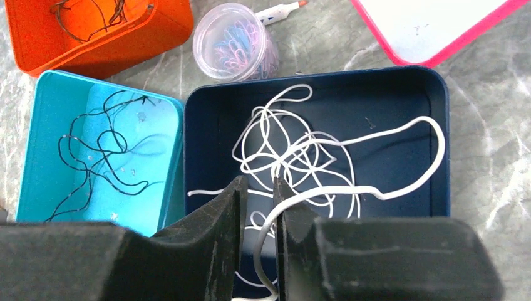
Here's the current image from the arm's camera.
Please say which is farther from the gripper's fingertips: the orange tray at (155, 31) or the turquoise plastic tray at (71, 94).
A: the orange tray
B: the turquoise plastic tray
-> B
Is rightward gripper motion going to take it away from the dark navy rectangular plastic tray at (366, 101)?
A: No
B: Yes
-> A
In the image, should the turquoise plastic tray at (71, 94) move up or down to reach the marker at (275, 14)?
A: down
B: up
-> B
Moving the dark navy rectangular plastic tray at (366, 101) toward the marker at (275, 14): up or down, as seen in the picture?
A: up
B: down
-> A
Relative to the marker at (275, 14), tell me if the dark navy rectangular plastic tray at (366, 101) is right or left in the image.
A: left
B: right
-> B
